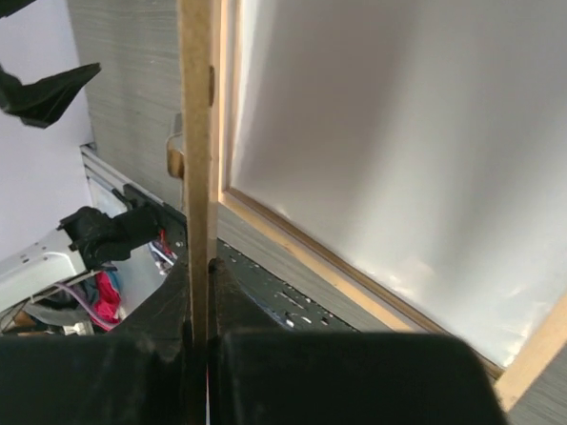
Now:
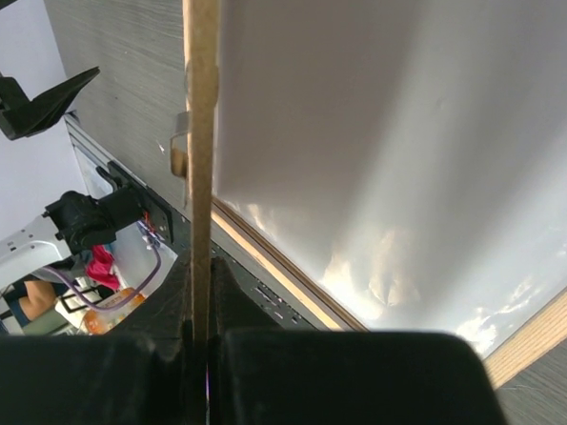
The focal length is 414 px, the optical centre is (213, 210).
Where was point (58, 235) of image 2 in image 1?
[72, 246]
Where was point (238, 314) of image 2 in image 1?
on the gripper
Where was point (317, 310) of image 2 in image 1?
[356, 294]
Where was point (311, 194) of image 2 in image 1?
[347, 163]
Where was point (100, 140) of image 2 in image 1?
[117, 164]
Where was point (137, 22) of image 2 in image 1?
[167, 26]
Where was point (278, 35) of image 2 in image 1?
[314, 0]
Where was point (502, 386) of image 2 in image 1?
out of view
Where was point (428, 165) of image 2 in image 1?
[477, 94]
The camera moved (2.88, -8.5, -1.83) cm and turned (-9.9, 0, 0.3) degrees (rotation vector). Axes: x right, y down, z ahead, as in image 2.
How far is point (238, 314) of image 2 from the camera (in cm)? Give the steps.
Match in image 1: it moves with the camera, so can't triangulate
Depth ≈ 8.7 cm
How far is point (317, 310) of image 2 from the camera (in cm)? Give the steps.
Match in image 1: (356, 294)
Lens distortion: small
With the camera's turn undone = (356, 294) rotated by (9.9, 0, -0.3) degrees = (353, 221)
Disparity in y = 221 - 310 = -89 px
Pixels from centre = 221 - 210 = 11 px
Depth = (focal length × move down - pixels from centre × move ahead) / disparity = (414 × (-8.5) - 11 × (-1.83)) / (-89) = (-3519 - (-20.13)) / (-89) = -3498.87 / (-89) = 39.3 cm
